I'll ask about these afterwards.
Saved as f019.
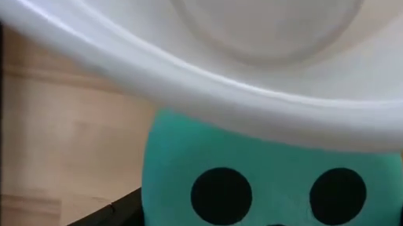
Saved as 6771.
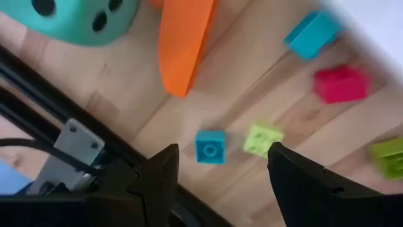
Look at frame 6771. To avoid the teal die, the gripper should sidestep right.
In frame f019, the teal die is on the right.
